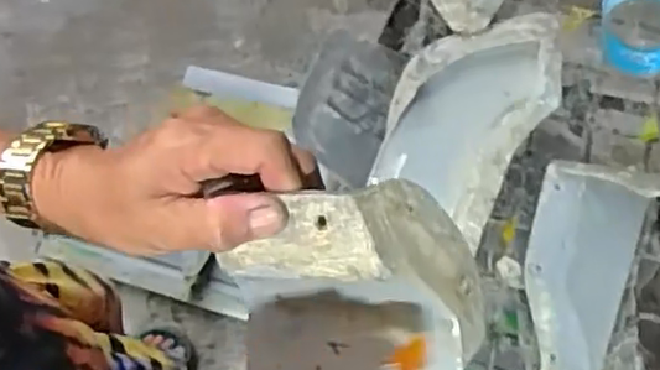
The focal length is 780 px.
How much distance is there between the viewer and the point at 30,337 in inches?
17.01

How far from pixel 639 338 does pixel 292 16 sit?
117.1 cm

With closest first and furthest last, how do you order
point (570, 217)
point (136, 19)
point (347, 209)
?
point (347, 209), point (570, 217), point (136, 19)

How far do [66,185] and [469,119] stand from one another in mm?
472

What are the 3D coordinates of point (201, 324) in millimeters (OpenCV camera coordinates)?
(-248, 269, 1491)

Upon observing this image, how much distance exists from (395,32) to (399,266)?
1.12m

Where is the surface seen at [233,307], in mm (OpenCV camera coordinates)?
(-183, 232, 1475)

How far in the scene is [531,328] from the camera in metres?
0.74

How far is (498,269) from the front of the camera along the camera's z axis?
0.75 m

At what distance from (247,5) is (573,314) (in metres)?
1.20

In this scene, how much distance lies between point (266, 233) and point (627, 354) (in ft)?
1.74

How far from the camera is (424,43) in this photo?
79.4cm

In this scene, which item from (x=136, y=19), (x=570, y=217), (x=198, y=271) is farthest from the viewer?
(x=136, y=19)

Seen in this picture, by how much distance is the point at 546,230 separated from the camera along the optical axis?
754mm

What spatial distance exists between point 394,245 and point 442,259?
2.7 centimetres

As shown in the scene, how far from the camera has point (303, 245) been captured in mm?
327

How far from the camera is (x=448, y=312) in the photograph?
1.104 feet

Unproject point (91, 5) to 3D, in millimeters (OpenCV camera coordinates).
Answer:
(-532, -400, 1714)

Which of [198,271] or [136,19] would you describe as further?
[136,19]

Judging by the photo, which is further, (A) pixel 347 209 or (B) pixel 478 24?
(B) pixel 478 24

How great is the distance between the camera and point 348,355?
1.174 ft

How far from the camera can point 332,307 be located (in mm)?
358
